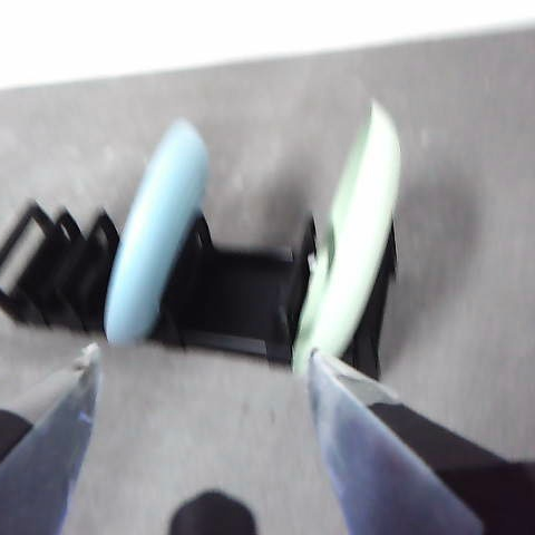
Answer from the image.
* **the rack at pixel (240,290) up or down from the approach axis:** down
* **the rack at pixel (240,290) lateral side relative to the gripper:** right
